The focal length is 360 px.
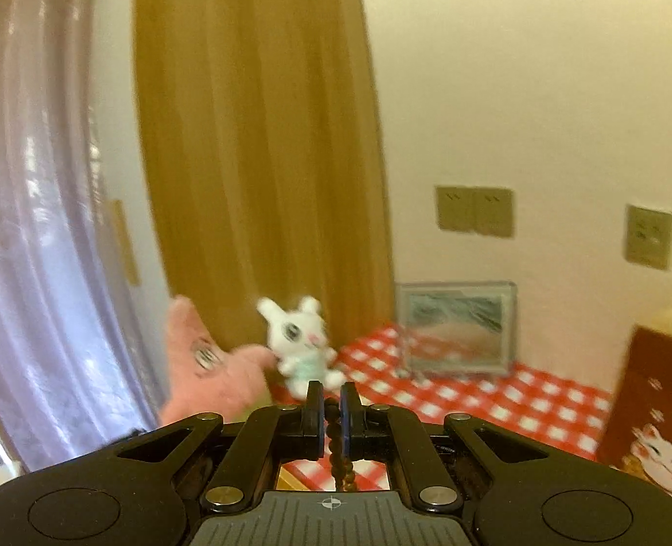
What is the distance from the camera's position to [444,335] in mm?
639

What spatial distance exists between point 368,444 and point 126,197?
0.80 m

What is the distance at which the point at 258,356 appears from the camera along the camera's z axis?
59.1 centimetres

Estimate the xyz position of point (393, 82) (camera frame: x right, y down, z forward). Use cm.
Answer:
(12.6, -41.8, 71.4)

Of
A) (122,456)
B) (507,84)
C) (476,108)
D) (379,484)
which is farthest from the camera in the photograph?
(476,108)

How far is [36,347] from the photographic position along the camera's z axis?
1004 millimetres

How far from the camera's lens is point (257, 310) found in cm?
65.1

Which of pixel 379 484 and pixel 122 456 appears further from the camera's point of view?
pixel 379 484

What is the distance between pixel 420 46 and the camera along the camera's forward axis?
631 mm

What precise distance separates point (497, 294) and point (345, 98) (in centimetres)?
49.2

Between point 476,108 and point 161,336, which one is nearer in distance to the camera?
point 476,108

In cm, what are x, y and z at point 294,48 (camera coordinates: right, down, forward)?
(-7.8, -43.5, 60.7)

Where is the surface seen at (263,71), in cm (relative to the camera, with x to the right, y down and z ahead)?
(-12.8, -36.5, 57.8)

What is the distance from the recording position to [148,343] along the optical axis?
3.647 ft

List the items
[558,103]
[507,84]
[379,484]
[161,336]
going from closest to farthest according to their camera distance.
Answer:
[379,484] → [558,103] → [507,84] → [161,336]

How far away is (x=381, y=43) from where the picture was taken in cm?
70.0

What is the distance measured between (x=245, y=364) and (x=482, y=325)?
0.42 m

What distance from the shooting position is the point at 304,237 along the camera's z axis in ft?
2.29

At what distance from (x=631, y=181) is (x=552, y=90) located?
194mm

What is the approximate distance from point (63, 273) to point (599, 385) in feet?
5.20

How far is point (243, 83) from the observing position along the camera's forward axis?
55.9 cm

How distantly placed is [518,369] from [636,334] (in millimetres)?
329
